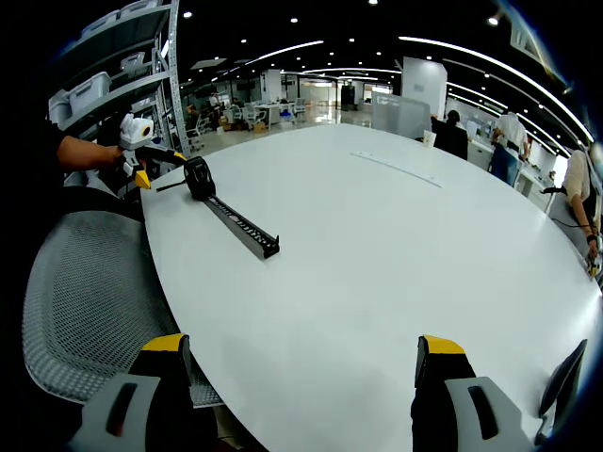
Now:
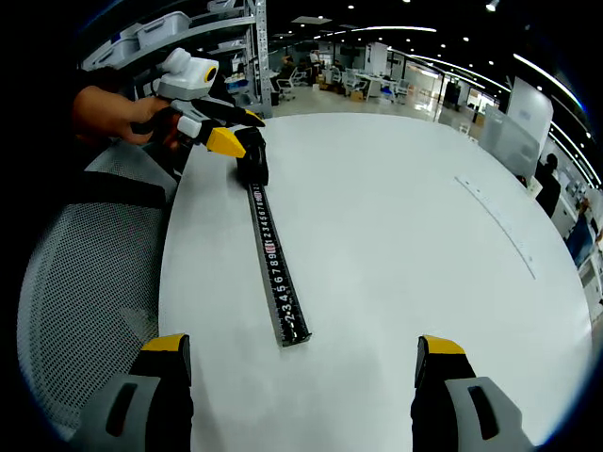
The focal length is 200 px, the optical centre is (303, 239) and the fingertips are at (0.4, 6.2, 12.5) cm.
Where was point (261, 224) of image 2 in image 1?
[226, 218]
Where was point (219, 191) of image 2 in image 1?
[179, 209]
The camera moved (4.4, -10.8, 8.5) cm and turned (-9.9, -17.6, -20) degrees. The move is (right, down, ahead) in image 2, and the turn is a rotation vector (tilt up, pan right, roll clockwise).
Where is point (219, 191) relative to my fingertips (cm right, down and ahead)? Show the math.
Match in image 1: (179, 209)
Lens distortion: too large to triangulate
Estimated depth ≈ 28.7 cm
Right of the camera ≈ -13.2 cm
Down from the camera ≈ -7.4 cm
From the fingertips = (right, down, depth) - fingertips = (-13.2, -7.4, 28.7) - (0.4, 6.2, 12.5) = (-13.6, -13.6, 16.2) cm
Between the fingers? no
